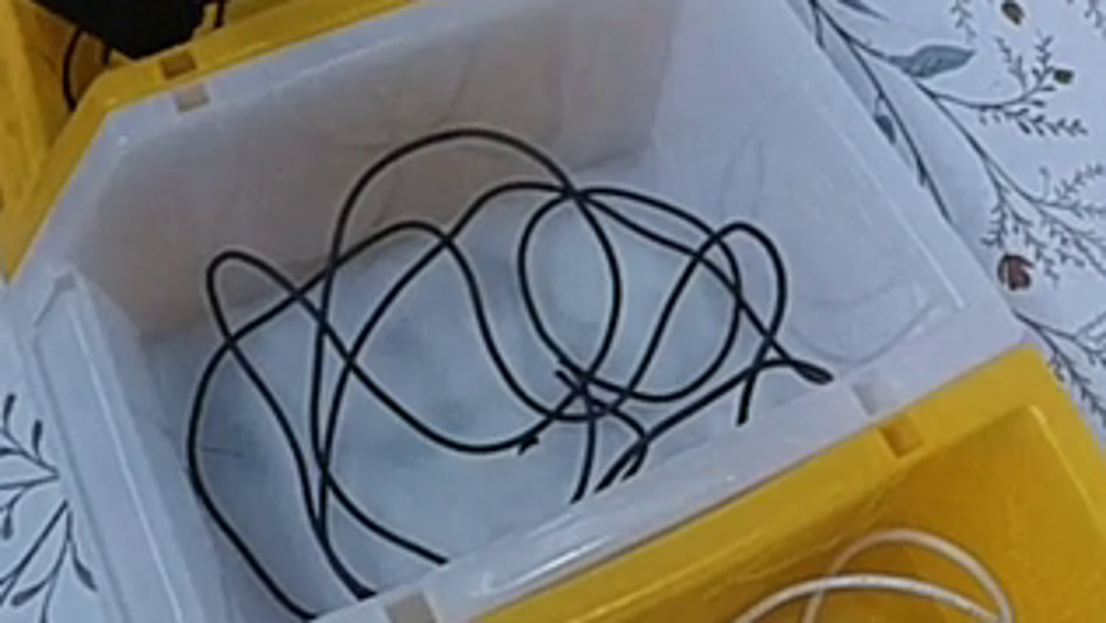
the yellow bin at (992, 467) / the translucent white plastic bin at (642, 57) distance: 125mm
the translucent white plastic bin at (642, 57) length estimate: 180mm
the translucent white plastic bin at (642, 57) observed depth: 280mm
